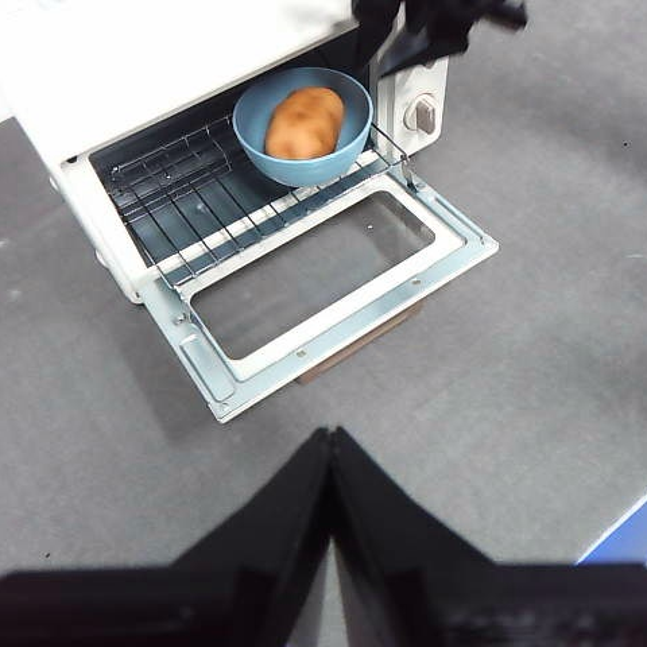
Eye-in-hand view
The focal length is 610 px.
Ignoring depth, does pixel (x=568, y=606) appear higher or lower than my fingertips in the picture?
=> In the picture, pixel (x=568, y=606) appears lower than the fingertips.
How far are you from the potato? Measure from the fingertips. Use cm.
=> From the end effector fingertips to the potato it is 44.6 cm.
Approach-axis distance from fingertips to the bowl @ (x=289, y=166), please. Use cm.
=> Only counting the approach direction, the bowl is forward of the fingertip plane by 41.8 cm.
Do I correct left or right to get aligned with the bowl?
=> Relative to the gripper, the bowl is on the left.
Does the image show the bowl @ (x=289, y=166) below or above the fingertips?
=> The bowl @ (x=289, y=166) appears above the fingertips in the image.
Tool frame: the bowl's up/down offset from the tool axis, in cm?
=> Aligning the fingers with the bowl, as seen in the wrist camera, takes a vertical move of 1.6 cm up.
